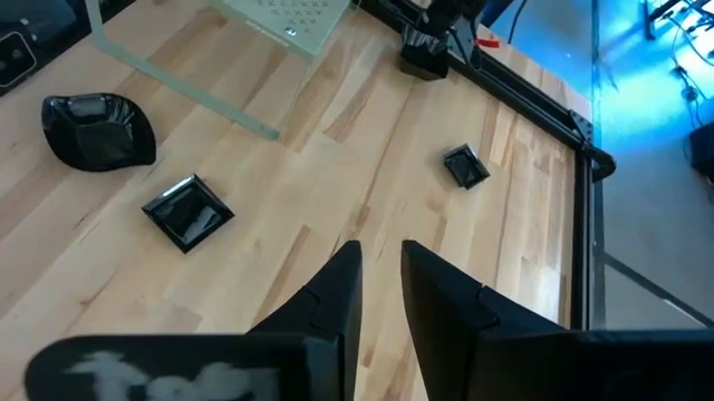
Query: How broad is the square black mini plate at (186, 211)?
A) 10 centimeters B) 6 centimeters C) 17 centimeters
Result: B
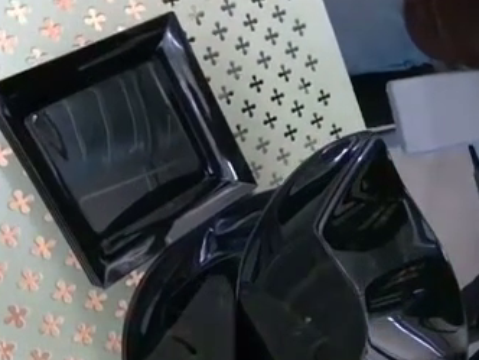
Query: How broad is the square black dish?
A) 3 centimeters B) 6 centimeters
Result: B
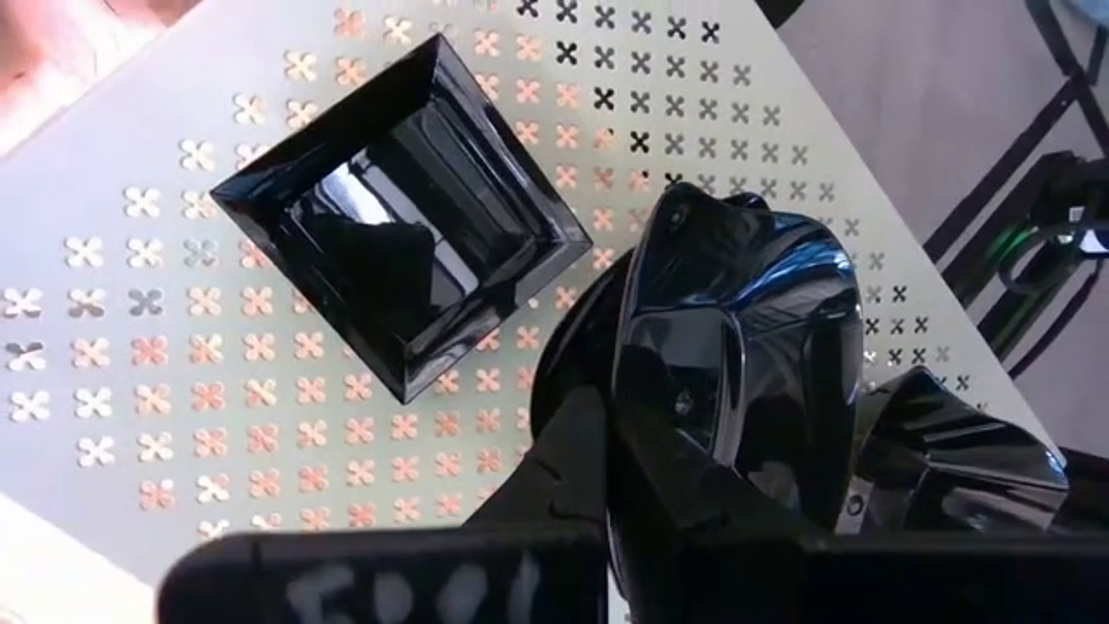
Query: How broad is the small black square plate?
A) 4 centimeters B) 10 centimeters C) 6 centimeters D) 2 centimeters
Result: C
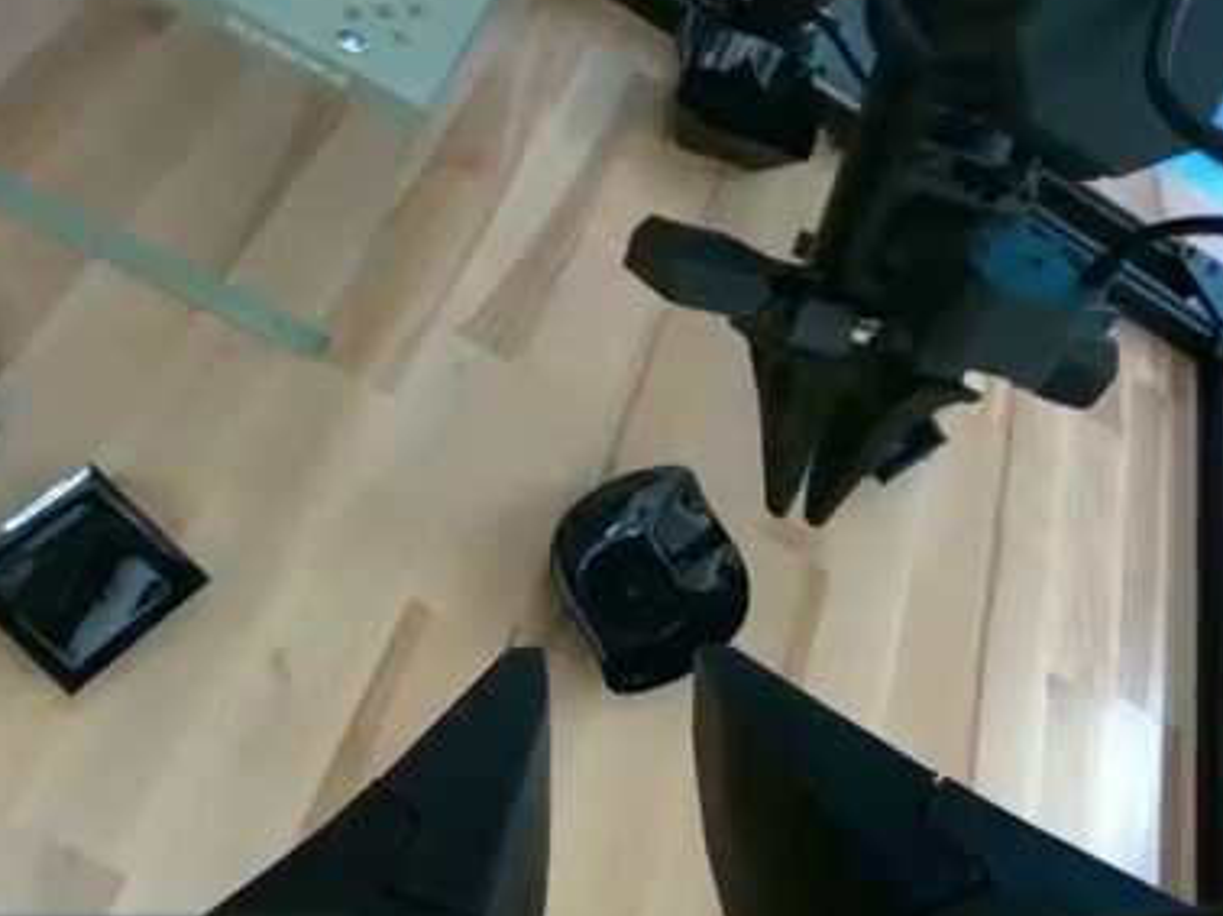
Query: How broad is the square black plate at (79, 574)?
A) 6 centimeters B) 13 centimeters
Result: A
